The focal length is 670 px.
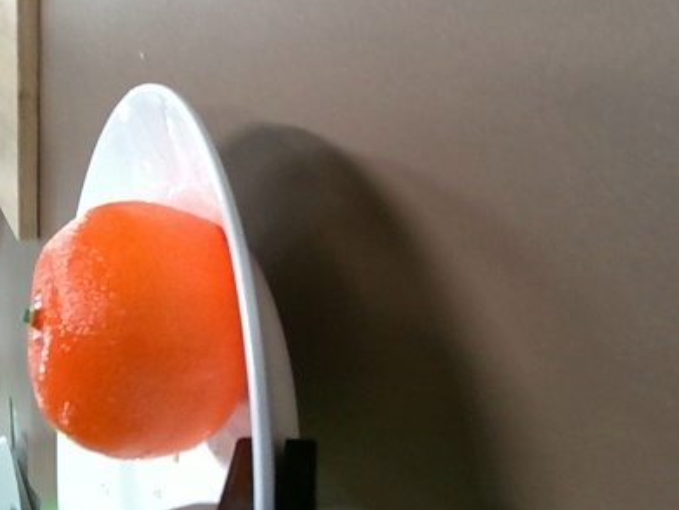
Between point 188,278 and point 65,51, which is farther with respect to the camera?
point 65,51

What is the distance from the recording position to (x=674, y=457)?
0.114m

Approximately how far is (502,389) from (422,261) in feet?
0.117

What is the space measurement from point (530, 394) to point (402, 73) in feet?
0.264

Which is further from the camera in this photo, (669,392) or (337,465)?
(337,465)

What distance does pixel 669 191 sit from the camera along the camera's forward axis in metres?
0.111

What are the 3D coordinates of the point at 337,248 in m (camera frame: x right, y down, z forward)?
(-0.001, -0.002, 0.193)

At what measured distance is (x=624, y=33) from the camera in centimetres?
11.5

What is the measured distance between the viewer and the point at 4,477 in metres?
0.708

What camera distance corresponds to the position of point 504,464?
0.480 ft

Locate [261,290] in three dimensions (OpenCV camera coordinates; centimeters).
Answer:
(-1.8, 0.8, 15.4)

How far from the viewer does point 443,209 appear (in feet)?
0.508

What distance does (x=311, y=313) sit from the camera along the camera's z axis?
207 millimetres

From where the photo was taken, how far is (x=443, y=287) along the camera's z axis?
0.515 ft

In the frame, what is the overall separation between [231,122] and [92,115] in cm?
19.3

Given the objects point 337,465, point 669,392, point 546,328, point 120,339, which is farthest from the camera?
point 337,465

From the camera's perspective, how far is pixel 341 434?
0.198m

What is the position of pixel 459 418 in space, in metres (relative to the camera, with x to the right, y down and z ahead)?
(0.028, 0.038, 0.157)

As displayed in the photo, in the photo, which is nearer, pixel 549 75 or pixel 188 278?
pixel 549 75

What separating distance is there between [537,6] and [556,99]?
0.019 meters

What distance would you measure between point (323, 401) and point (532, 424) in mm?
80

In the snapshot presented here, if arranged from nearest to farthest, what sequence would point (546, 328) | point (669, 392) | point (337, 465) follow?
point (669, 392) < point (546, 328) < point (337, 465)

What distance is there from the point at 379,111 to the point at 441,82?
0.077 ft
